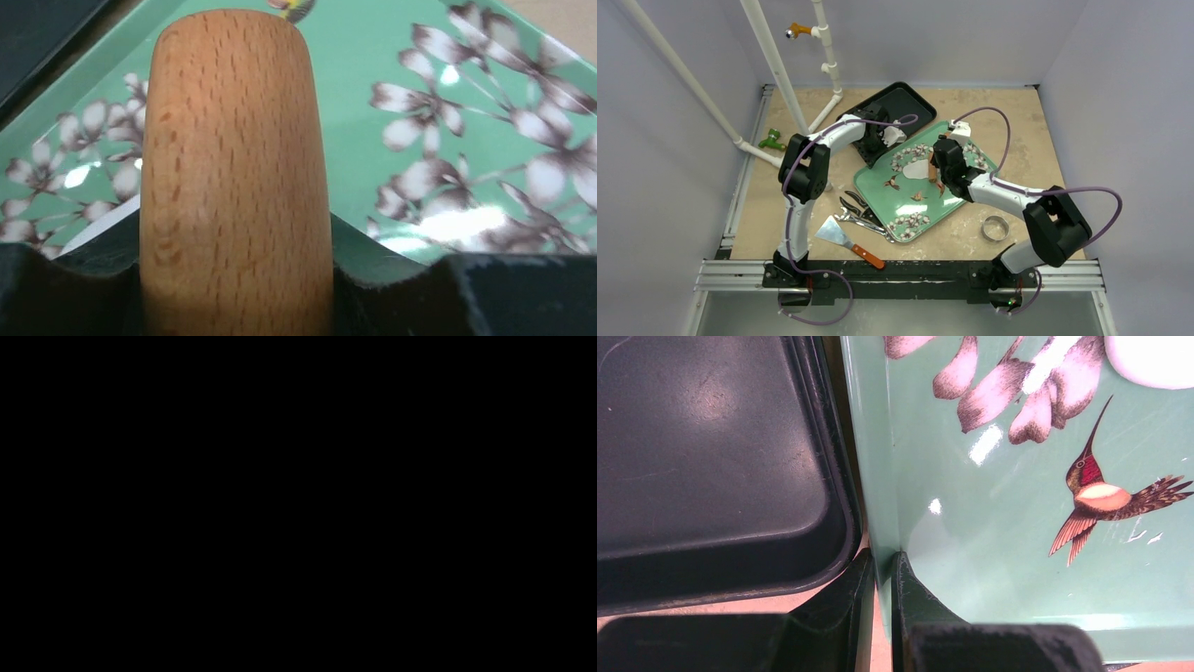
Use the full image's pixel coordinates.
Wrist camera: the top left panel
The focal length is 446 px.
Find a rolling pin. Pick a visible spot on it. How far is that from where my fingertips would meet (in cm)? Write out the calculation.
Where the fingertips would meet: at (237, 188), depth ≈ 14.8 cm
Rolling pin: at (236, 165), depth ≈ 7.8 cm
Ahead = object depth - fingertip depth = 7.8 - 14.8 = -7.0 cm
Right of the fingertips ≈ 0.1 cm
Down from the fingertips ≈ -1.6 cm
Straight-line distance = sqrt(ahead^2 + right^2 + down^2) = sqrt((-7.0)^2 + 0.1^2 + (-1.6)^2) = 7.2 cm
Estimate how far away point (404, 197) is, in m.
0.232
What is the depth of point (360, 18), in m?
0.266
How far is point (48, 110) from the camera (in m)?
0.277
